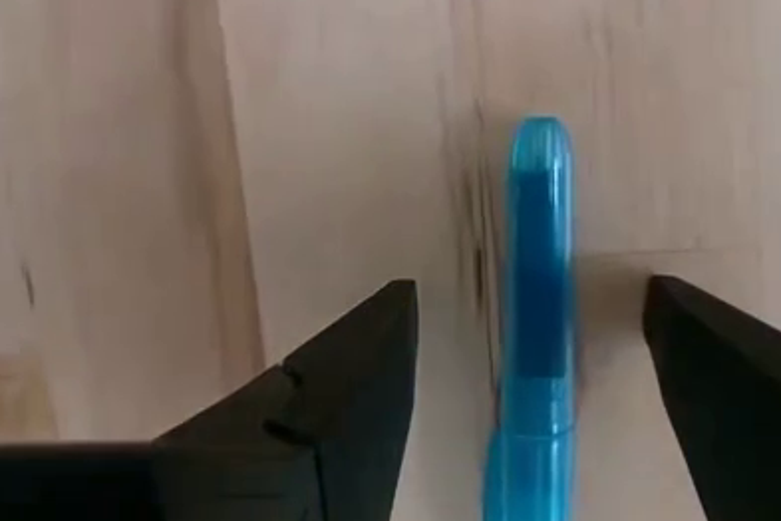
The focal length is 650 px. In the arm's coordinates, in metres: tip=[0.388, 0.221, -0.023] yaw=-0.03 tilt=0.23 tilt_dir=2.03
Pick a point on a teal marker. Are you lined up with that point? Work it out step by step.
Teal marker: pixel (537, 293)
Spot straight below the gripper: (538, 305)
Gap right in the picture ≈ 0.000 m
Gap up in the picture ≈ 0.006 m
Picture right, in the arm's axes = (cos(yaw), sin(yaw)) = (cos(-0.03), sin(-0.03)) = (1.000, -0.030)
Picture up, in the arm's axes = (-sin(yaw), cos(yaw)) = (0.030, 1.000)
Move = gap right × picture right + gap up × picture up = 0.000 × (1.000, -0.030) + 0.006 × (0.030, 1.000) = (0.000, 0.006) m
Target = tip + move = (0.388, 0.221) + (0.000, 0.006) = (0.388, 0.227) m
Length of the move = √(0.000² + 0.006²) = 0.006 m
Lined up (within 0.02 m)? 0.006 < 0.02, so yes
